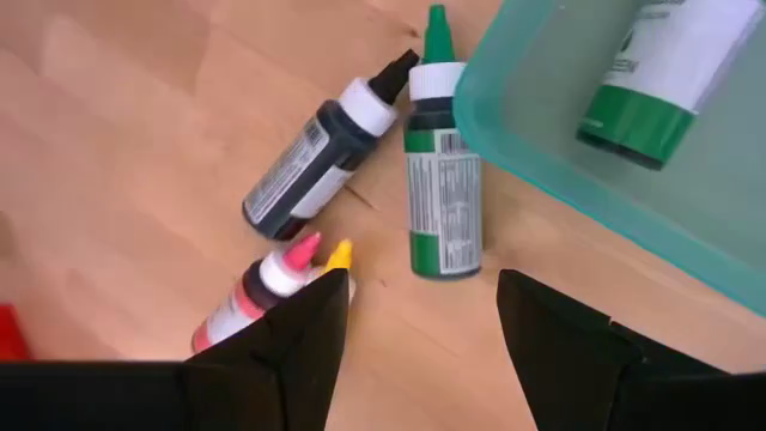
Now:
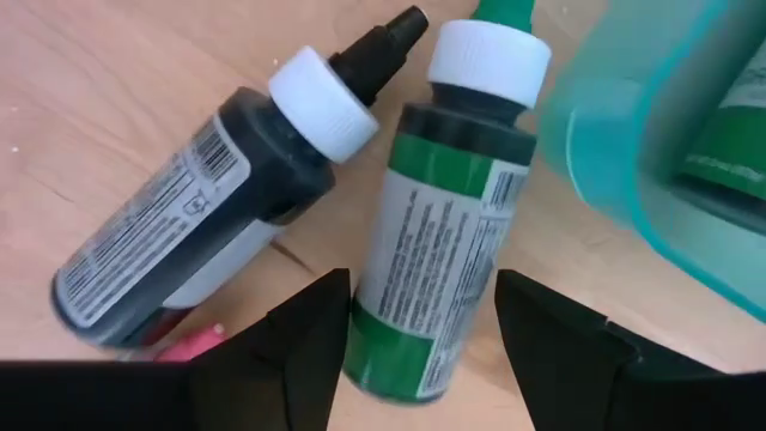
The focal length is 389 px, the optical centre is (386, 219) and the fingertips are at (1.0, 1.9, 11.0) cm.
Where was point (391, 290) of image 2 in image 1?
[412, 212]
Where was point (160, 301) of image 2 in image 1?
[290, 211]
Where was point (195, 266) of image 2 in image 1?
[305, 191]
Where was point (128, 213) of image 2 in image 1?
[275, 166]
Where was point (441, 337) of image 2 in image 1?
[442, 233]
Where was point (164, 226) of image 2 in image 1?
[291, 170]
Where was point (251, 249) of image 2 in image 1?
[334, 185]
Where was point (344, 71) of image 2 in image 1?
[376, 87]
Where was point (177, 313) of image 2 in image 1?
[299, 221]
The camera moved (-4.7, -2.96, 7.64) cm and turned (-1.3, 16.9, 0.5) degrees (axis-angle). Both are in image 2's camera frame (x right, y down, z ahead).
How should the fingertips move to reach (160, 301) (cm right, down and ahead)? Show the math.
In image 1: (290, 211)
Lens distortion: small
Corrected for the turn = (290, 211) rotated by (1.3, -16.9, -0.5) degrees = (154, 202)
Disparity in y = 202 - 301 = -99 px
Pixels from centre = 202 - 219 = -17 px
Depth = (focal length × move down - pixels from centre × move ahead) / disparity = (389 × (-2.96) - (-17) × 7.64) / (-99) = (-1151.44 - (-129.88)) / (-99) = -1021.56 / (-99) = 10.3 cm
Right of the camera = (x - centre x) × depth / focal length = (160 - 386) × 10.3 / 389 = -6.0 cm
Down from the camera = (y - centre y) × depth / focal length = (301 - 219) × 10.3 / 389 = 2.2 cm
Offset = (right, down, depth) - fingertips = (-6.0, 2.2, 10.3) - (1.0, 1.9, 11.0) = (-7.0, 0.3, -0.7) cm
Is that point where the fingertips would close? no
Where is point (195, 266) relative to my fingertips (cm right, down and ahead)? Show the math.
In image 1: (305, 191)
Lens distortion: small
Corrected for the turn = (305, 191) rotated by (1.3, -16.9, -0.5) degrees = (173, 180)
Disparity in y = 180 - 266 = -86 px
Pixels from centre = 180 - 219 = -39 px
Depth = (focal length × move down - pixels from centre × move ahead) / disparity = (389 × (-2.96) - (-39) × 7.64) / (-86) = (-1151.44 - (-297.96)) / (-86) = -853.48 / (-86) = 9.9 cm
Right of the camera = (x - centre x) × depth / focal length = (195 - 386) × 9.9 / 389 = -4.9 cm
Down from the camera = (y - centre y) × depth / focal length = (266 - 219) × 9.9 / 389 = 1.2 cm
Offset = (right, down, depth) - fingertips = (-4.9, 1.2, 9.9) - (1.0, 1.9, 11.0) = (-5.9, -0.7, -1.1) cm
Is that point where the fingertips would close? no
